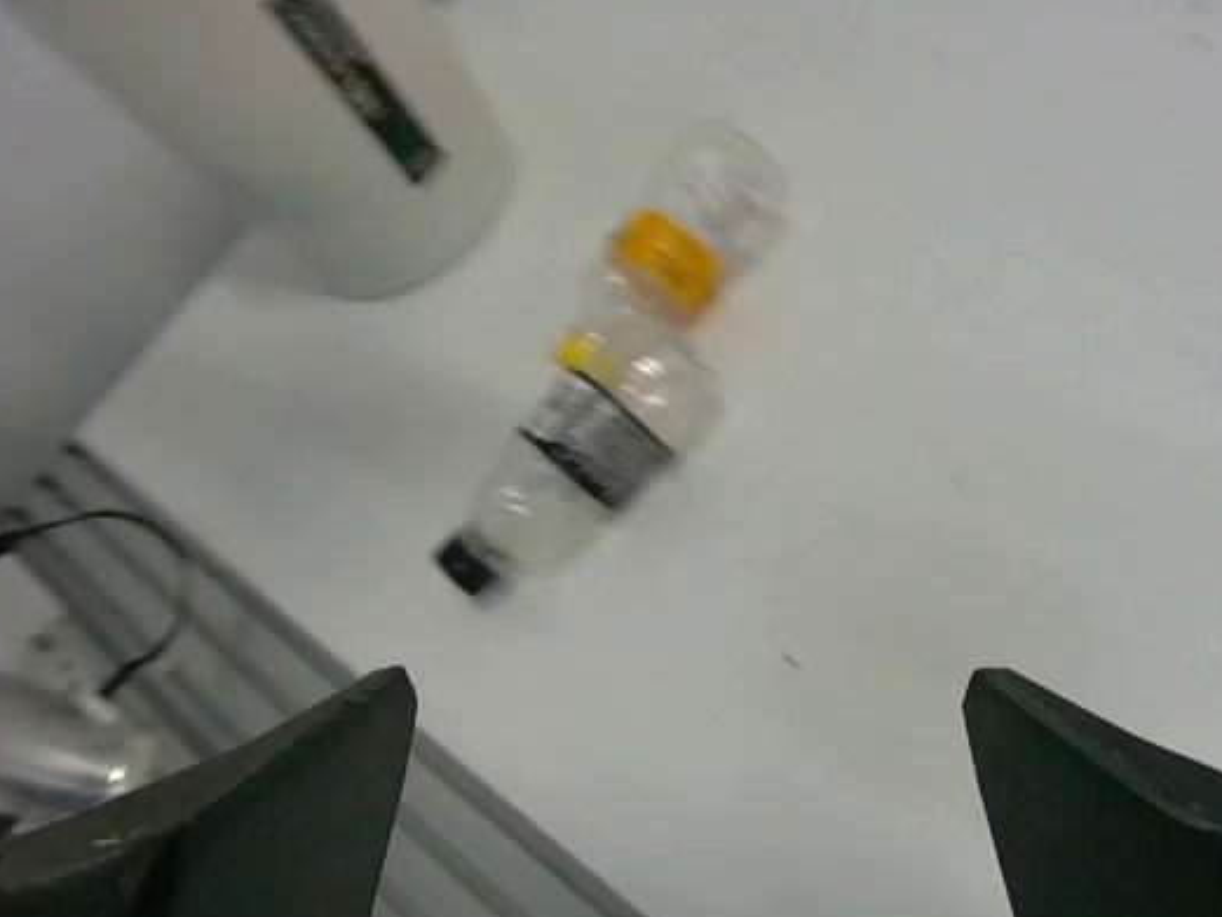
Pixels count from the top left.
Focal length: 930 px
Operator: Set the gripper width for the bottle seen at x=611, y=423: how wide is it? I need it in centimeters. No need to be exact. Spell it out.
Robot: Six centimetres
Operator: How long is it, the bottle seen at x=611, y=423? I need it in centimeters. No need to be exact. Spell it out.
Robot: Fifteen centimetres
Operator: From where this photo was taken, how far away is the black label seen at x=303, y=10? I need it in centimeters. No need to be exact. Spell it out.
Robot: Forty-three centimetres
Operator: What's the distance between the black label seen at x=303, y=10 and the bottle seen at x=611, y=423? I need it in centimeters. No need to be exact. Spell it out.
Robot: Twenty-five centimetres
